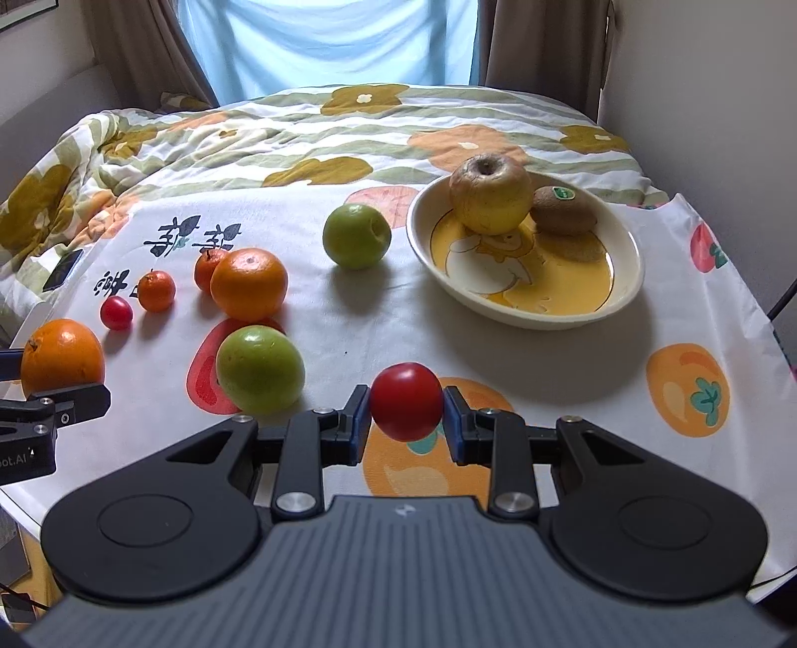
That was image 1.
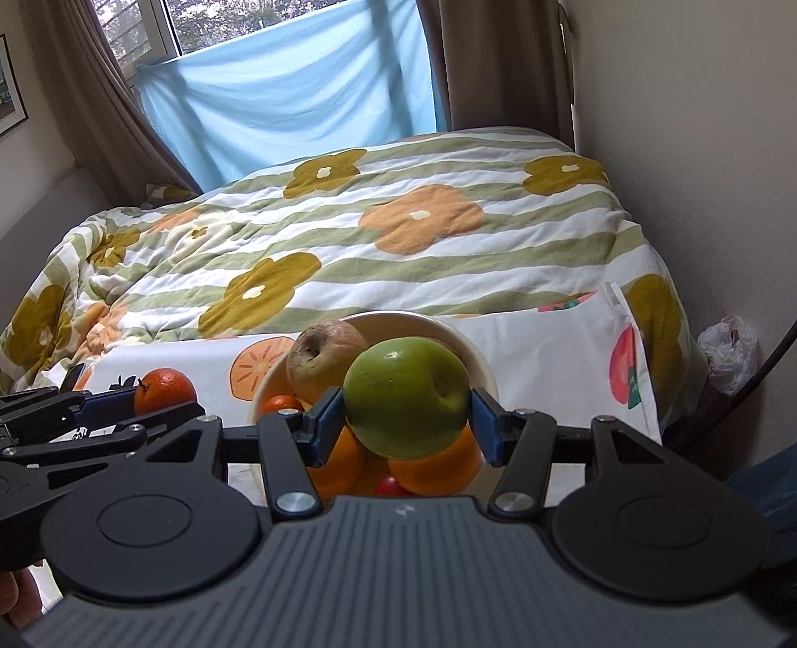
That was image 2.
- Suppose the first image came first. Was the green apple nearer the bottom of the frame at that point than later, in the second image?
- no
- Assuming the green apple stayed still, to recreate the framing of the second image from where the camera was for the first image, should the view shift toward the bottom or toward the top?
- toward the top
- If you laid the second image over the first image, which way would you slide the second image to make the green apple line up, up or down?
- up
